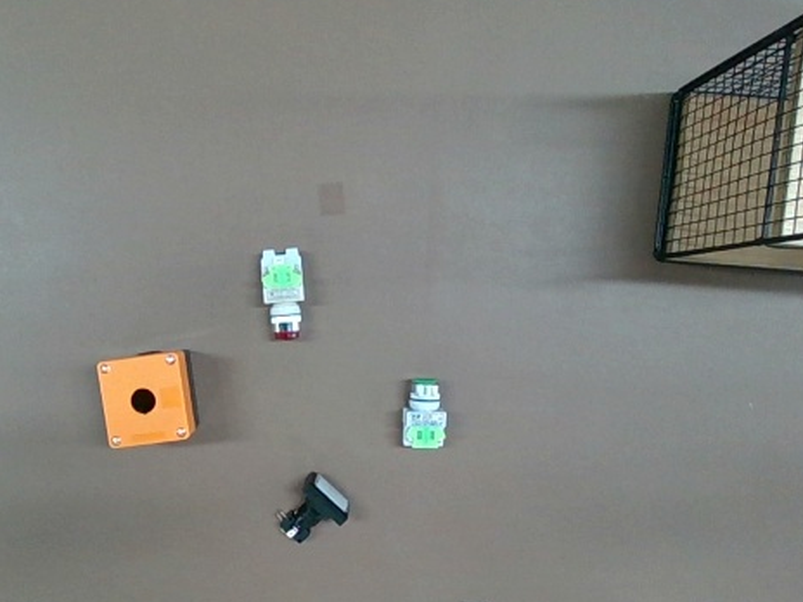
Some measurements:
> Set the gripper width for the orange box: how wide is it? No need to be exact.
Edge to edge, the orange box spans 0.08 m.
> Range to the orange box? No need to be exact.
The orange box is at a depth of 0.59 m.
